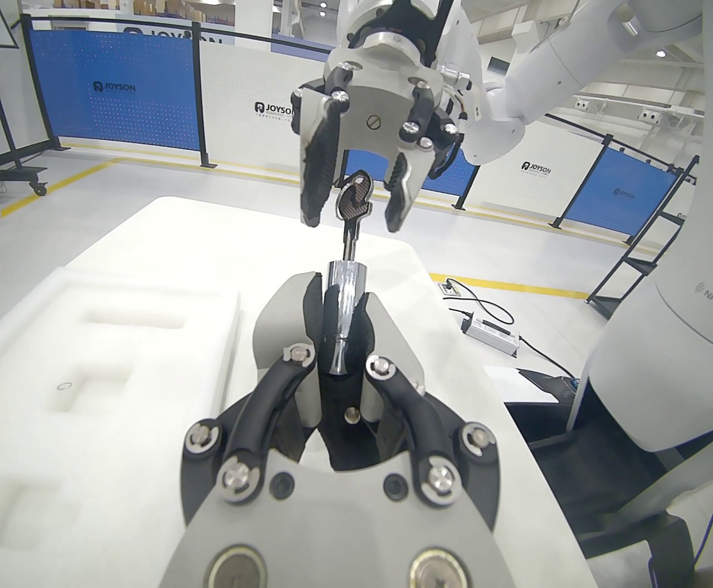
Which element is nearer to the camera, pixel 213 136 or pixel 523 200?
pixel 213 136

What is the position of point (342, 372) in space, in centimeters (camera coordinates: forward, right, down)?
(10.9, 0.1, 3.0)

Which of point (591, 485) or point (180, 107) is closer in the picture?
point (591, 485)

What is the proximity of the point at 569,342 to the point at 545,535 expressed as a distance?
67.98 inches

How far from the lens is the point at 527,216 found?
3.34 metres

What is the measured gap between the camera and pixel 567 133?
270.7cm

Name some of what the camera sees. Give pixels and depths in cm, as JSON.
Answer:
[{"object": "key", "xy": [355, 198], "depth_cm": 14.2}, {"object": "lock barrel", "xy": [343, 318], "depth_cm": 11.5}]

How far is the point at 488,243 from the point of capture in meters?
2.47

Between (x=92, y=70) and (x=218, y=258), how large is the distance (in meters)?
3.36

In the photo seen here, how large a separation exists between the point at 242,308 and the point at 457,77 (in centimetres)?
33.6

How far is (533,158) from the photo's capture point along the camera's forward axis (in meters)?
2.87

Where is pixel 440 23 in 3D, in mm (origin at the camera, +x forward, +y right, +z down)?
(158, 64, -177)

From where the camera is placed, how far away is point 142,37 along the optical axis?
2.06 meters

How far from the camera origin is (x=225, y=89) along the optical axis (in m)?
2.38

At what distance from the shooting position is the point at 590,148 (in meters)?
2.80

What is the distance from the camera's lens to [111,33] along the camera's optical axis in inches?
78.92

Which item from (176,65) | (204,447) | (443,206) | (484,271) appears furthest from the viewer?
(443,206)

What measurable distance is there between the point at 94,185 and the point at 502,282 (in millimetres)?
3228
